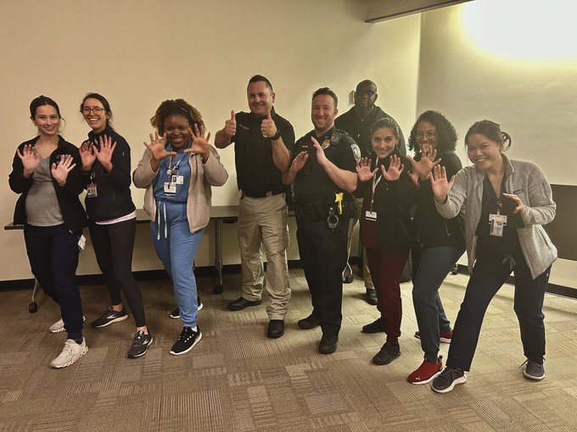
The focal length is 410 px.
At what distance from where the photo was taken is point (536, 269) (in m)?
2.12

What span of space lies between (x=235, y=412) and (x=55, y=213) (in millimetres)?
1540

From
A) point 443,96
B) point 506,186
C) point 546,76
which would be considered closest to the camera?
point 506,186

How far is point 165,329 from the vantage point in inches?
119

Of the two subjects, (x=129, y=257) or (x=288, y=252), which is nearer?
(x=129, y=257)

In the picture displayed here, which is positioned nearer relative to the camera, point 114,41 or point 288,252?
point 114,41

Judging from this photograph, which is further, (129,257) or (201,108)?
(201,108)

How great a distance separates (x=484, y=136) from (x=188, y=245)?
70.8 inches

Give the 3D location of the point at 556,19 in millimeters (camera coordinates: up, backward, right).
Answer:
(1647, -3447, 2234)

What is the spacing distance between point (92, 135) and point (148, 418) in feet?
5.50

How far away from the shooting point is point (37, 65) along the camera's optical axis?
3.56 m

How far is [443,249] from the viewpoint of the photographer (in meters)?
2.28

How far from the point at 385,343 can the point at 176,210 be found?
1570 mm

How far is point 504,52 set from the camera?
3779 millimetres

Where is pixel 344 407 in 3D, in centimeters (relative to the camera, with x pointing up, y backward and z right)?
(-99, -213, 29)

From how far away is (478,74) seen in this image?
398 centimetres

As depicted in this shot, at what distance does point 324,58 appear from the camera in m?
4.26

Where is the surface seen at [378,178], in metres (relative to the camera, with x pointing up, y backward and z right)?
(0.23, -2.47, 0.54)

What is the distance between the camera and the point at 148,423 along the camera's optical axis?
6.59 ft

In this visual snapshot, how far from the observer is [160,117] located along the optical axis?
8.37 feet

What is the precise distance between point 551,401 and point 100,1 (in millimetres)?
4404

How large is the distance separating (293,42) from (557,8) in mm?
2301

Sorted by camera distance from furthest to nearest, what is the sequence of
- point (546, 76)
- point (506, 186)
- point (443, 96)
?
point (443, 96)
point (546, 76)
point (506, 186)
